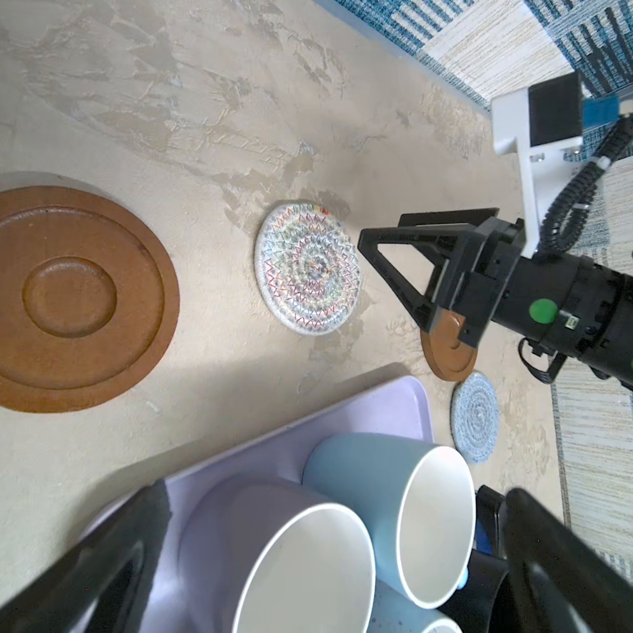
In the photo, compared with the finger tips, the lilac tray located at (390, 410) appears higher.
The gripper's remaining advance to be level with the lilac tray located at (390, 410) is 204 mm.
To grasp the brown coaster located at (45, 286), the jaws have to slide left.
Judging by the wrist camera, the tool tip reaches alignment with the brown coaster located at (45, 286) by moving up.
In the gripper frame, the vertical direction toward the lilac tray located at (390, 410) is down.
